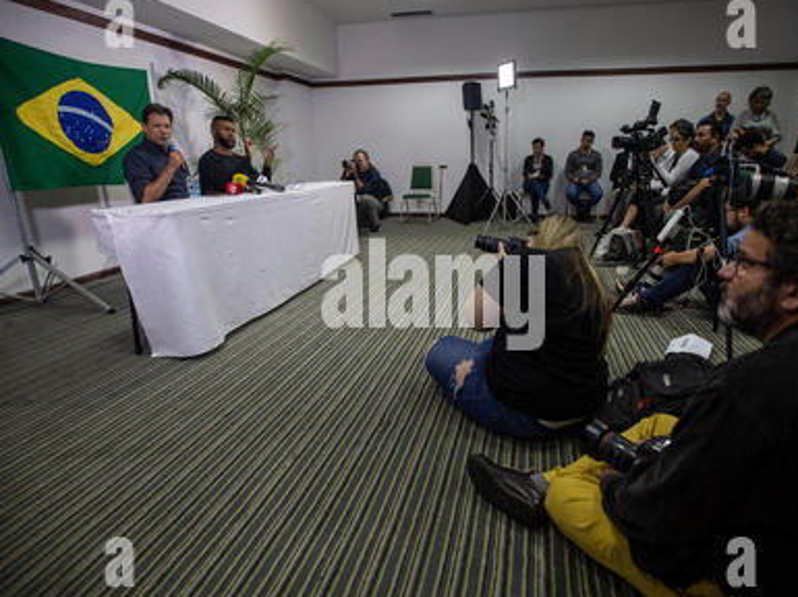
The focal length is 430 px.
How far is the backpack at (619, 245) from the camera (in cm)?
388.1
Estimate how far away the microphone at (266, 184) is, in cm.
321.1
